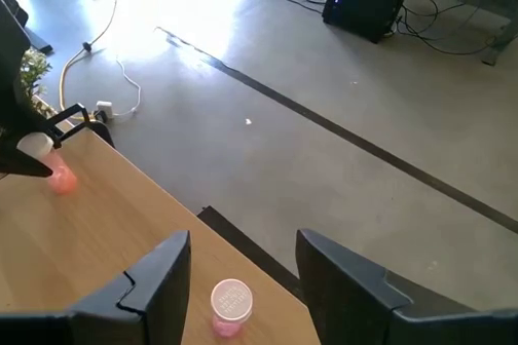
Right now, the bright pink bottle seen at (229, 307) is 11.1 cm from the gripper tips.
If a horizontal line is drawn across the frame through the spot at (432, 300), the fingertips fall above it.
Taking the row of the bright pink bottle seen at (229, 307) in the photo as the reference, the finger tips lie above it.
